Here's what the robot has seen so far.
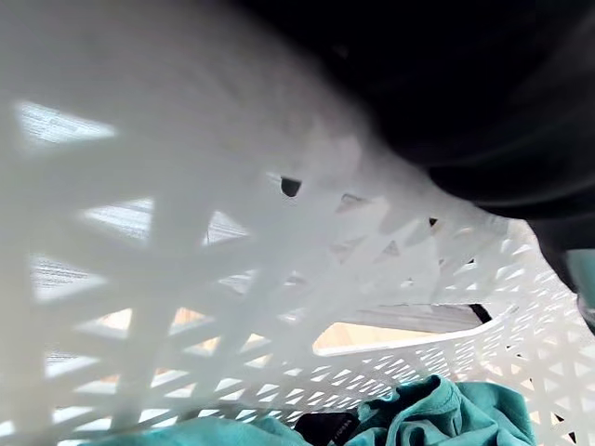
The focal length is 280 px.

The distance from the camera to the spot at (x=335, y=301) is 8.6 centimetres.
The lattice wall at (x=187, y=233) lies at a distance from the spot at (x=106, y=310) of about 2.5 centimetres.
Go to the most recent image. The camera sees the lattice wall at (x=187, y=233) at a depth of 5.3 centimetres.
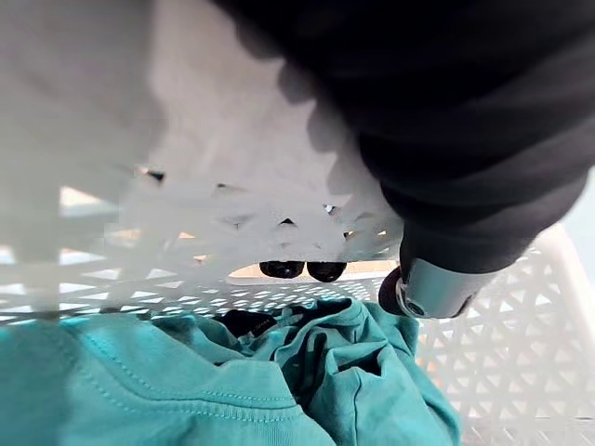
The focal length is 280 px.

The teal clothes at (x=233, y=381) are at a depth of 12.1 centimetres.
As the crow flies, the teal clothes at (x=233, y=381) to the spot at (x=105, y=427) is 4.6 centimetres.
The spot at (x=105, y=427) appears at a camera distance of 9.3 centimetres.
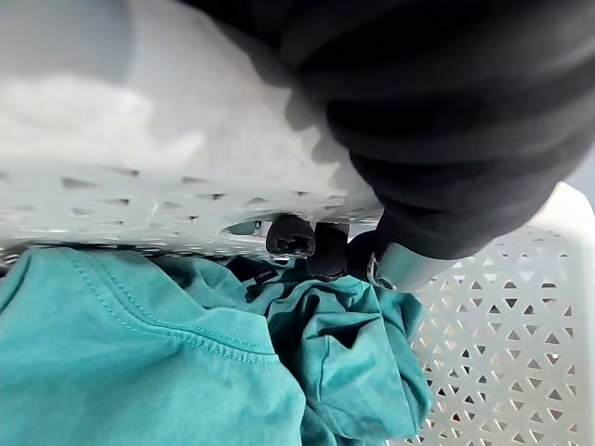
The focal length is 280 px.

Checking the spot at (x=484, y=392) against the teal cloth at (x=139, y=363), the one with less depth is the teal cloth at (x=139, y=363).
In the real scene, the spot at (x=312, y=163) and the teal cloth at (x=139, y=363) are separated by 10.8 centimetres, point to point.
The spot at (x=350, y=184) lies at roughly 7.4 centimetres from the camera.
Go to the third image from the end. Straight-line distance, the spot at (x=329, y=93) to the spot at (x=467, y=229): 6.4 centimetres.
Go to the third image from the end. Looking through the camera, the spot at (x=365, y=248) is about 7.5 centimetres away.
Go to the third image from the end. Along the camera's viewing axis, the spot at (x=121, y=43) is 3.4 centimetres out.
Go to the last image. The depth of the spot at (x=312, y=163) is 6.7 centimetres.
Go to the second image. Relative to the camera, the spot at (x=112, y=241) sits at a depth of 6.4 centimetres.
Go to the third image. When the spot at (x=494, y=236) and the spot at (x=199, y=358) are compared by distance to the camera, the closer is the spot at (x=494, y=236).
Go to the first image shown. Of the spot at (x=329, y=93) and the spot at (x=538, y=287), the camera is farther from the spot at (x=538, y=287).
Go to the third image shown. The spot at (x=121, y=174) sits 5.6 centimetres from the camera.
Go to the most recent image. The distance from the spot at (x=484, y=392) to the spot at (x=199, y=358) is 17.3 centimetres.
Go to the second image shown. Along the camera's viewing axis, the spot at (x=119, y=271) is 8.0 centimetres out.
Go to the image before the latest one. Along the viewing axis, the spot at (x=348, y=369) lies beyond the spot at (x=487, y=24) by 14.1 centimetres.
